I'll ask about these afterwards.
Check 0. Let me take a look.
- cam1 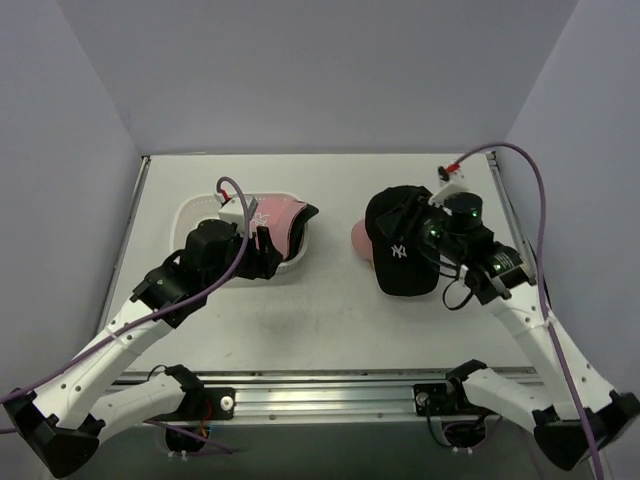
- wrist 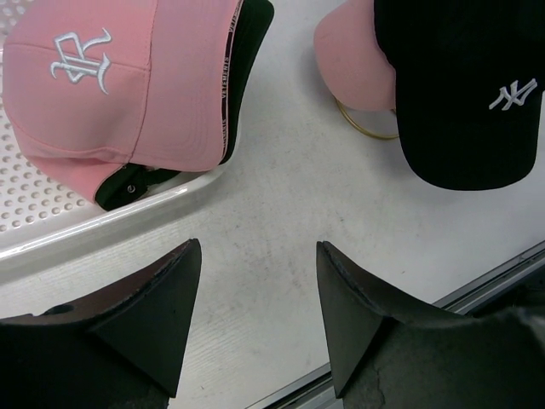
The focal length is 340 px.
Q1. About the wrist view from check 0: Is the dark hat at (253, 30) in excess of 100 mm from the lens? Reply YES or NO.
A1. YES.

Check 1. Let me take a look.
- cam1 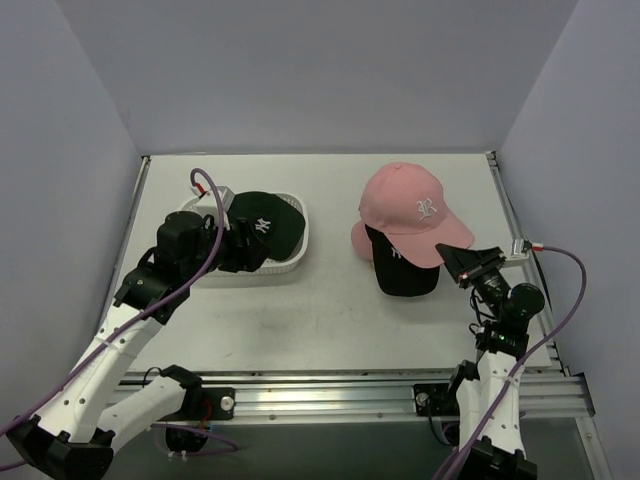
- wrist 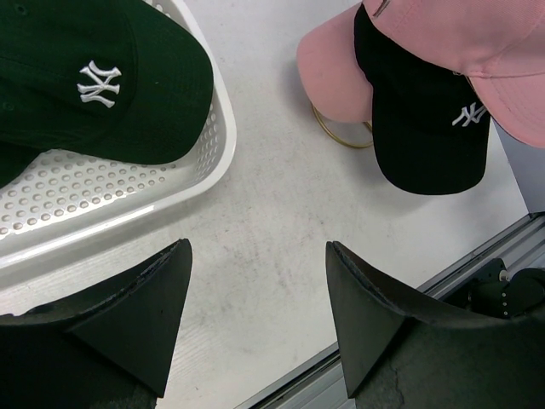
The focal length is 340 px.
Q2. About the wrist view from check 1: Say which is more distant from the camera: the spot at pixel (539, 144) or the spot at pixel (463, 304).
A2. spot at pixel (463, 304)

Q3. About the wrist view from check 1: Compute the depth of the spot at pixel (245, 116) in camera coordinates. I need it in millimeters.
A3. 443

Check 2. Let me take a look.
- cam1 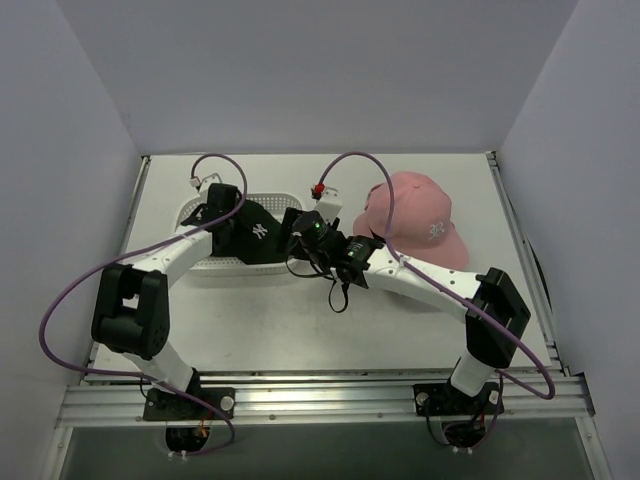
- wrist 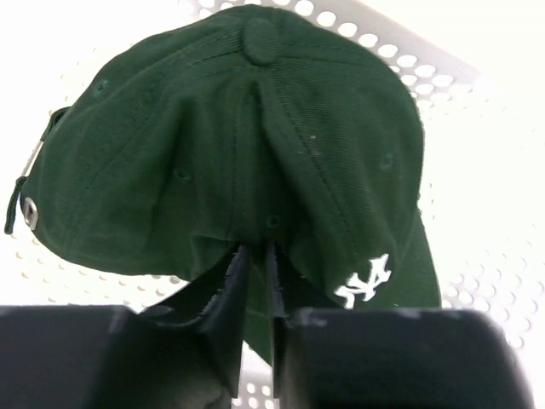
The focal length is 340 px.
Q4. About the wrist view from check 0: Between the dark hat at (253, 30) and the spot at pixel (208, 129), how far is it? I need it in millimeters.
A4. 78

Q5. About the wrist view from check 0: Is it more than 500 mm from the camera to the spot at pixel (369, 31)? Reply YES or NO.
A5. NO.

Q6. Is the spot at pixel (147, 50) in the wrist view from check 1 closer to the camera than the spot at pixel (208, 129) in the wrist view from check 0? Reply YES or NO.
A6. NO.

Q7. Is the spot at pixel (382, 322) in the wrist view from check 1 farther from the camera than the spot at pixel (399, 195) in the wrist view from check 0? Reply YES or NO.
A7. NO.

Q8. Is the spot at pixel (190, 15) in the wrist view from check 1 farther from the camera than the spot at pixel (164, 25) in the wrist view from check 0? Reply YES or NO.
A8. YES.

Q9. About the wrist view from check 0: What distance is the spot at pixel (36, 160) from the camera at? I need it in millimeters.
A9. 315

